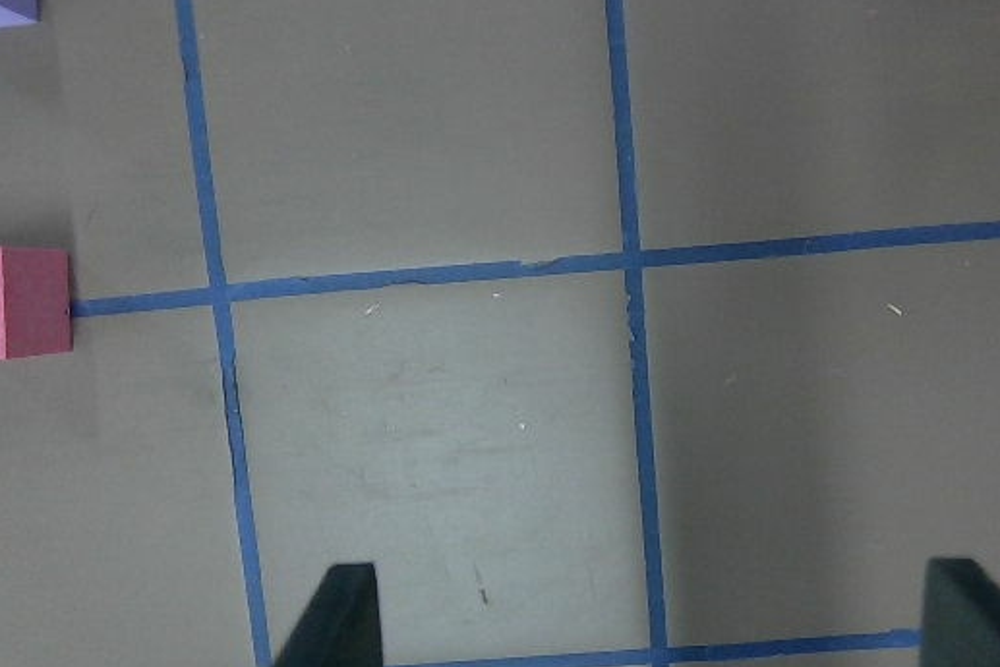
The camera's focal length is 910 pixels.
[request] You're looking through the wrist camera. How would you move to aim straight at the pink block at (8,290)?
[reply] 31.9 centimetres to the left, 1.0 centimetres up
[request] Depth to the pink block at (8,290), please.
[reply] 47.0 centimetres
